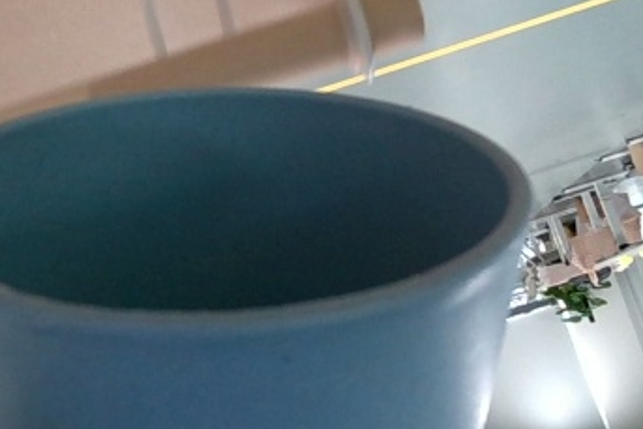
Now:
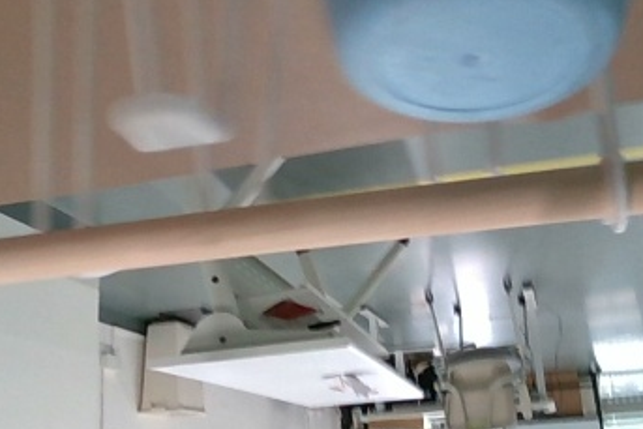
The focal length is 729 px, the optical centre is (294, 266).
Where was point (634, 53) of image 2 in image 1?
out of view
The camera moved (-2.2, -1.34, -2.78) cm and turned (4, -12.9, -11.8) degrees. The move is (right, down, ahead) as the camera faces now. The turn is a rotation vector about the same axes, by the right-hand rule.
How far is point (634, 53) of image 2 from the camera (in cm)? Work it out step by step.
In image 1: out of view, so can't triangulate
Depth by eye ≈ 44.1 cm
